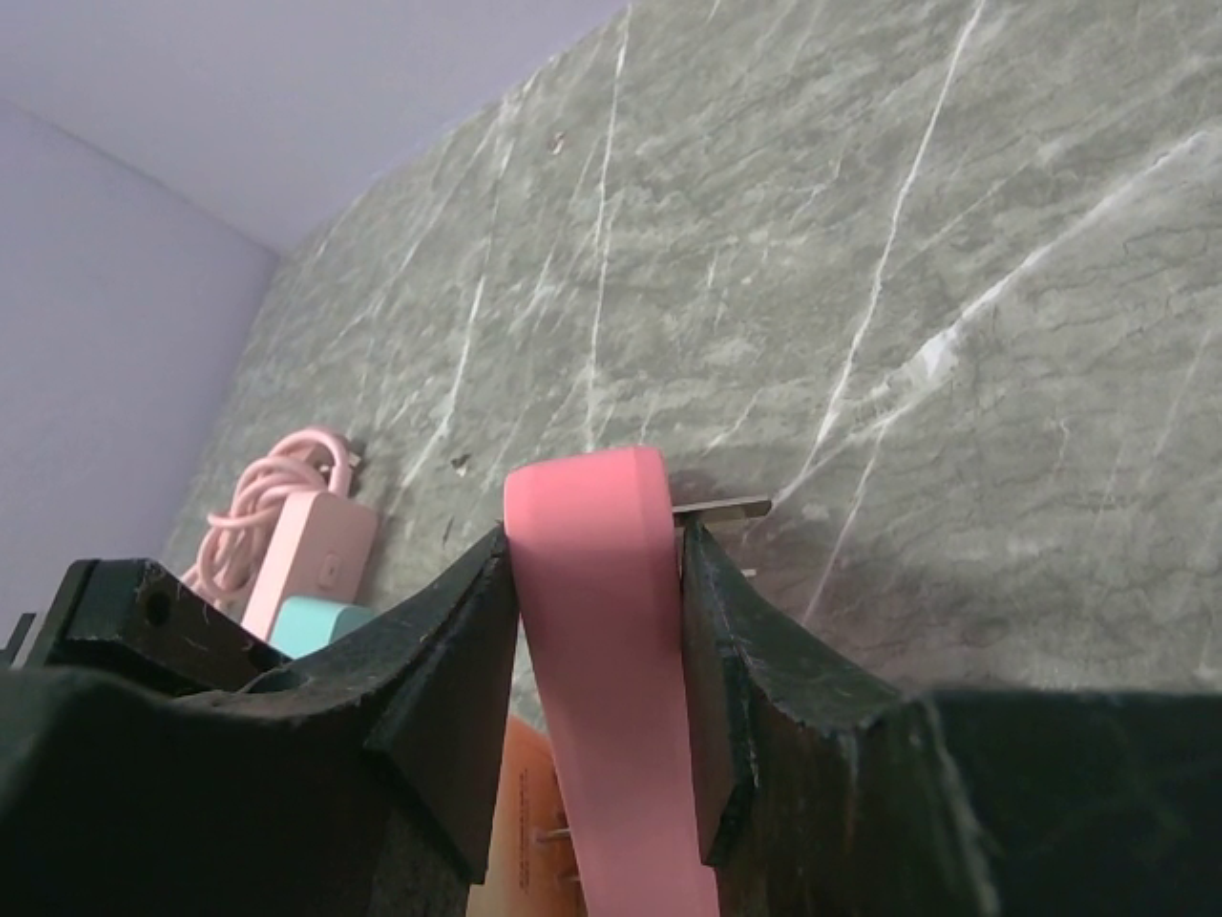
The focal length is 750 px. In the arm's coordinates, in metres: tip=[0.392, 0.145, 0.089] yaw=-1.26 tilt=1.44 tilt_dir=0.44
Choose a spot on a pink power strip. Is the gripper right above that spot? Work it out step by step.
Pink power strip: pixel (587, 516)
Spot straight below the gripper: (598, 547)
Error right in the image ≈ 0.010 m
Error up in the image ≈ 0.000 m
Image right, in the arm's axes = (cos(yaw), sin(yaw)) = (cos(-1.26), sin(-1.26)) = (0.306, -0.952)
Image up, in the arm's axes = (-sin(yaw), cos(yaw)) = (0.952, 0.306)
Move = error right · image right + error up · image up = 0.010 · (0.306, -0.952) + 0.000 · (0.952, 0.306) = (0.003, -0.010) m
New position = tip + move = (0.392, 0.145) + (0.003, -0.010) = (0.395, 0.135) m
Distance to move = √(0.003² + (-0.010)²) = 0.010 m
Lined up (within 0.02 m)? 0.010 < 0.02, so yes
